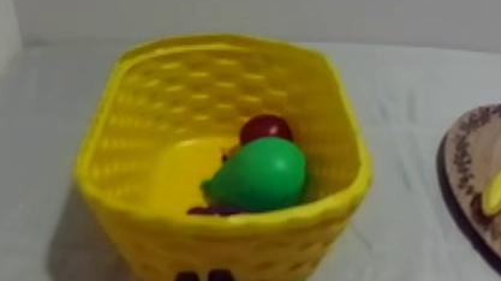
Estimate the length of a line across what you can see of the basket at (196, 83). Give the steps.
Real size: about 17.7 cm
Opposite edges: (80, 152), (369, 183)
Size in the image = sqrt((369 - 80)^2 + (183 - 152)^2) = 291 px
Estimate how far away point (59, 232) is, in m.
0.374
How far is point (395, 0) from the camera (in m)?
0.595
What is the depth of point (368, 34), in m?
0.630
